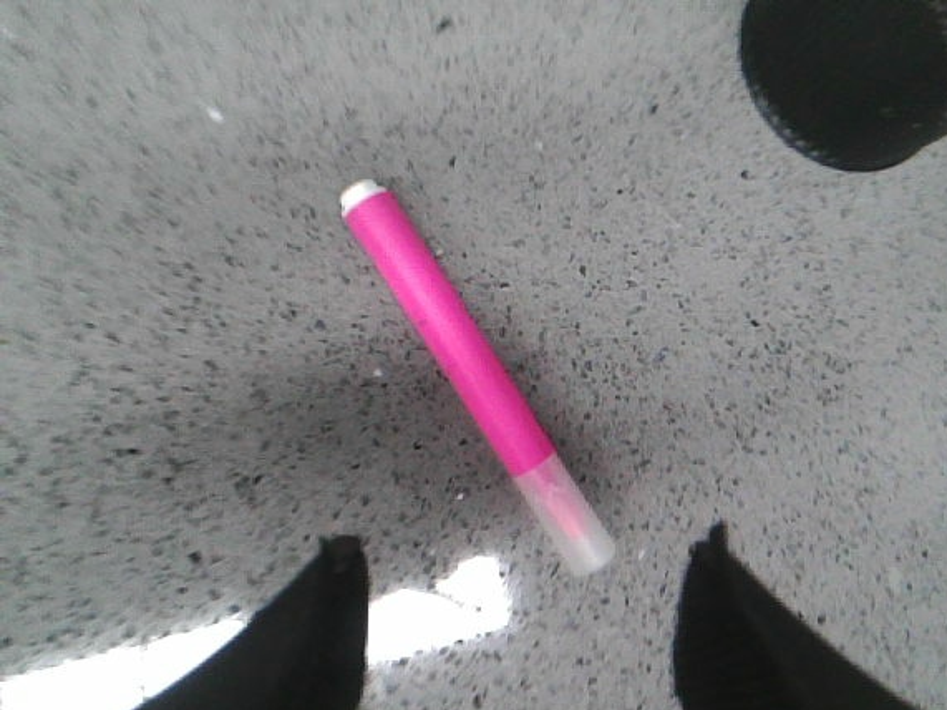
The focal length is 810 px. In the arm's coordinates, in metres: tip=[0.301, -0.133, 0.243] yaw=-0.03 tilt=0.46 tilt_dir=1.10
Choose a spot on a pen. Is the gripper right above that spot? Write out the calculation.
Pen: at (373, 214)
Where the gripper would land: (426, 497)
Offset right in the picture ≈ -0.019 m
Offset up in the picture ≈ 0.081 m
Picture right, in the arm's axes = (cos(yaw), sin(yaw)) = (cos(-0.03), sin(-0.03)) = (1.000, -0.030)
Picture up, in the arm's axes = (-sin(yaw), cos(yaw)) = (0.030, 1.000)
Move = offset right * picture right + offset up * picture up = -0.019 * (1.000, -0.030) + 0.081 * (0.030, 1.000) = (-0.017, 0.082) m
Goal = tip + move = (0.301, -0.133) + (-0.017, 0.082) = (0.284, -0.051) m
Distance to move = sqrt((-0.017)^2 + 0.082^2) = 0.084 m
Lined up (within 0.02 m)? 0.084 >= 0.02, so no
